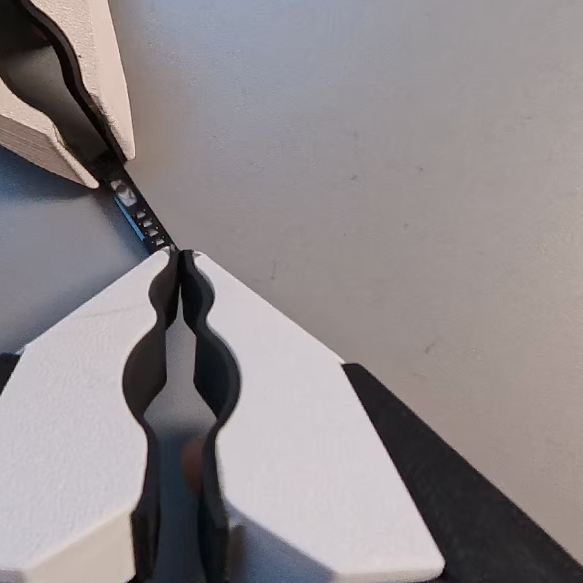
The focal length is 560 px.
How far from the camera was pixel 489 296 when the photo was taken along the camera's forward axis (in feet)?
0.512

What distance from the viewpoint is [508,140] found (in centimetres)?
16.3

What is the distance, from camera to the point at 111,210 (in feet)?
0.533

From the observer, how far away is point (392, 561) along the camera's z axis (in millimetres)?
67

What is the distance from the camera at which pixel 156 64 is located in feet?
0.558
